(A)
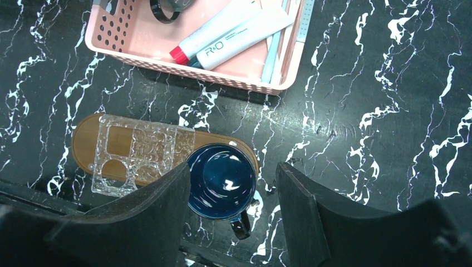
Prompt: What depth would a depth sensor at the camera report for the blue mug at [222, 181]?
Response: 13.4 inches

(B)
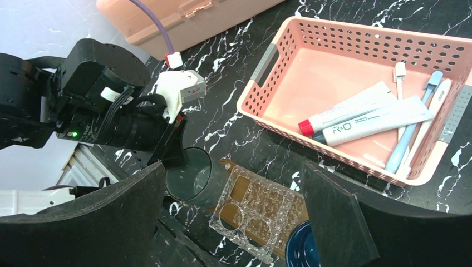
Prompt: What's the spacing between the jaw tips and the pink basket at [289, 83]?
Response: 15.2 inches

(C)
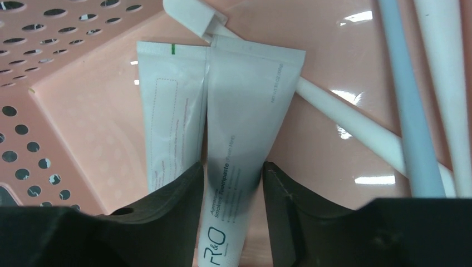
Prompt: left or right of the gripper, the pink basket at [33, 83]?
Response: left

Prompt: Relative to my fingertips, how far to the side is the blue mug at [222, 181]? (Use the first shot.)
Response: left by 0.4 inches

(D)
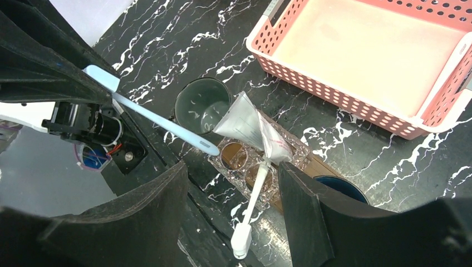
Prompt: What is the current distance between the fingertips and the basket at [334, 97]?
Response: 10.9 inches

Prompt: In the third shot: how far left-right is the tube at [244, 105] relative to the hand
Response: right by 0.5 inches

